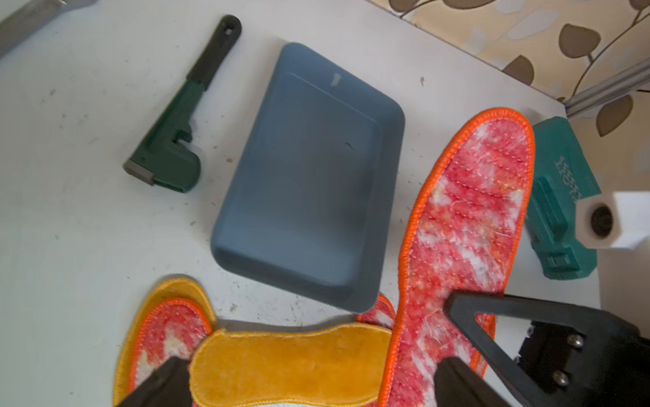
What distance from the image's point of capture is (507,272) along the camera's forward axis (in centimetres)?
18.7

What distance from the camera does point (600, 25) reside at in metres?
0.552

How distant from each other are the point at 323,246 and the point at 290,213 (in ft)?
0.180

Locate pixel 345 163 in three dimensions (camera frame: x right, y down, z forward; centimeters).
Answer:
(2.7, -5.0, 38.0)

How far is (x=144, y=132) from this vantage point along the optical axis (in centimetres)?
28.7

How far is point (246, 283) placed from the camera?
292 mm

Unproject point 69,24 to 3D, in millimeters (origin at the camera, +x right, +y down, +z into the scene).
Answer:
(-264, -173, 283)

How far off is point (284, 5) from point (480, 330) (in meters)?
0.442

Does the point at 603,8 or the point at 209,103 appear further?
the point at 603,8

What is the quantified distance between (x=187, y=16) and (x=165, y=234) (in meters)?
0.251

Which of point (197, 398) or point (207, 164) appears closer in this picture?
point (197, 398)

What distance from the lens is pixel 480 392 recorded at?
76 mm

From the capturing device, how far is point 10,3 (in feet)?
0.876

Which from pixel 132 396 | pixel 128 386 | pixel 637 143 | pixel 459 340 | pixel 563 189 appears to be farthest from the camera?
pixel 637 143

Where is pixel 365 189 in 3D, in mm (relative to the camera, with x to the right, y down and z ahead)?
(54, -17, 383)

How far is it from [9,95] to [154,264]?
0.193 metres

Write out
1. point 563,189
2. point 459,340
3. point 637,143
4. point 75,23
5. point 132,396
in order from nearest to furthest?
point 132,396, point 459,340, point 75,23, point 563,189, point 637,143

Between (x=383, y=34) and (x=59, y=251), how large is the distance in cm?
51.5

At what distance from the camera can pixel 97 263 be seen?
0.794ft

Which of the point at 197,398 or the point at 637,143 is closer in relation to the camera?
the point at 197,398

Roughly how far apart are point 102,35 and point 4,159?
0.150 meters

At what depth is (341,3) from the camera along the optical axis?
46.2cm

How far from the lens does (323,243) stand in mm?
337
